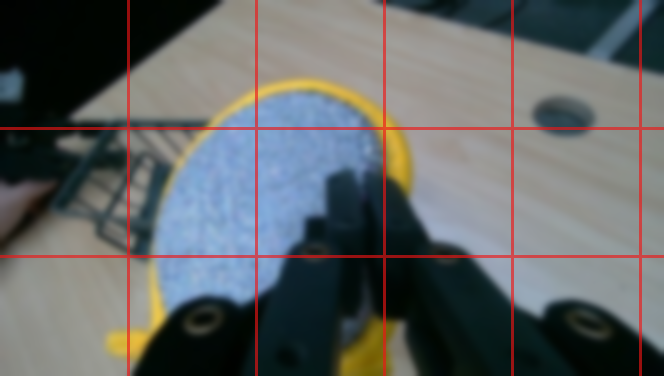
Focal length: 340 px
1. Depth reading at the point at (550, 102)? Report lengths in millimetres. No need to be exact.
324
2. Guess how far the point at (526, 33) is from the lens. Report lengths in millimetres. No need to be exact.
1263
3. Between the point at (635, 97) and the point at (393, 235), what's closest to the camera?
point at (393, 235)
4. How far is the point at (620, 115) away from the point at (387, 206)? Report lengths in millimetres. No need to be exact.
330
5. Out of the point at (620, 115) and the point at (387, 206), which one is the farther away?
point at (620, 115)
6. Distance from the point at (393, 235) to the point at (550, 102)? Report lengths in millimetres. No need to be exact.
329
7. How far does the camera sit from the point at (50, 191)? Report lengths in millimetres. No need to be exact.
410
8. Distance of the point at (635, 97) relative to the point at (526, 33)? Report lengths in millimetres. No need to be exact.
1172
